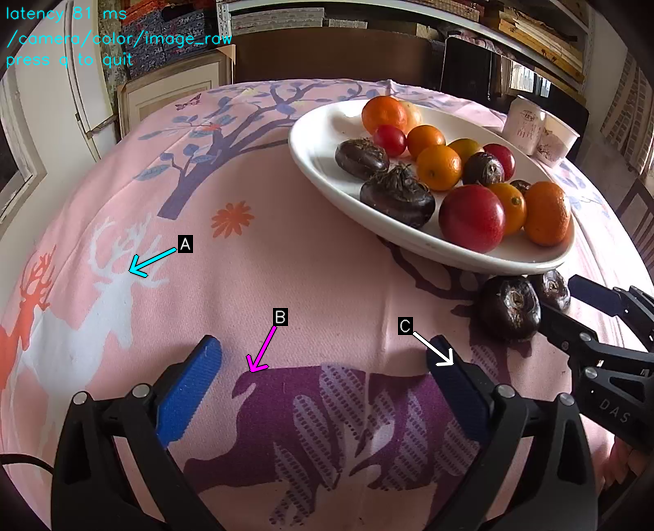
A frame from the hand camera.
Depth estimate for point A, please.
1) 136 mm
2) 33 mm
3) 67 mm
1)
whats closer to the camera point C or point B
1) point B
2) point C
2)
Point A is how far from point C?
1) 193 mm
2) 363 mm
1)
